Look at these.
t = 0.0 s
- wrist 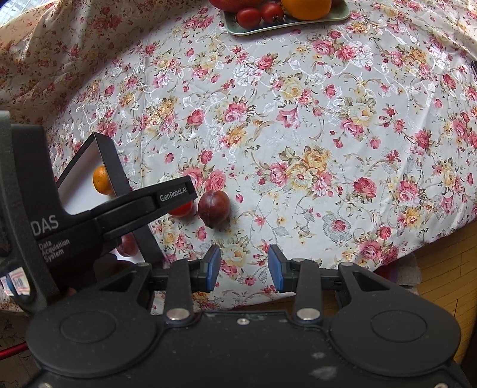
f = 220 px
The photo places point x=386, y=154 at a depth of 20.7 cm.
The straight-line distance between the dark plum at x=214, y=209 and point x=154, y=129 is 14.9 cm.
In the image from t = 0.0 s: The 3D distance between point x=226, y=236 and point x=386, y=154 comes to 20.5 cm.
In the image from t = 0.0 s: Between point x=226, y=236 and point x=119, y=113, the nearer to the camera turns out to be point x=226, y=236.
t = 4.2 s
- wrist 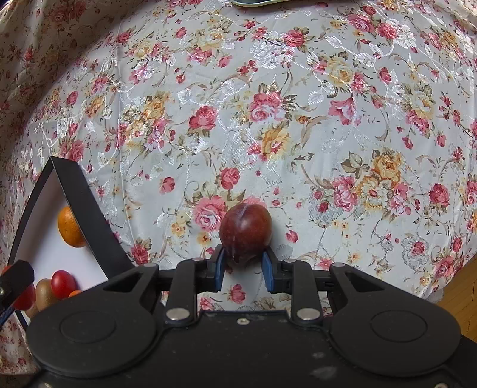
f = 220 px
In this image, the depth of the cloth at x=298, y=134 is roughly 15.9 cm.
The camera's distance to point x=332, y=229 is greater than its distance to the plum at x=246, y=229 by 3.2 cm.
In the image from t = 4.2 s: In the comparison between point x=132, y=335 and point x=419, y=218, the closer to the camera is point x=132, y=335.
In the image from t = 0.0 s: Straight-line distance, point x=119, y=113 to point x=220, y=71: 17.4 cm.
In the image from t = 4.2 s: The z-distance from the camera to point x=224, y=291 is 16.4 cm.
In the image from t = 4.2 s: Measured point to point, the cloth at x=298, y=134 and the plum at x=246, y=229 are 8.4 cm apart.
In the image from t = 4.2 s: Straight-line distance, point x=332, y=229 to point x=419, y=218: 8.1 cm.
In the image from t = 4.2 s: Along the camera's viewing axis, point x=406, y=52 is 14.1 cm out.
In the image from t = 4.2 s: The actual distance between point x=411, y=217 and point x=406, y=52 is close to 16.3 cm.
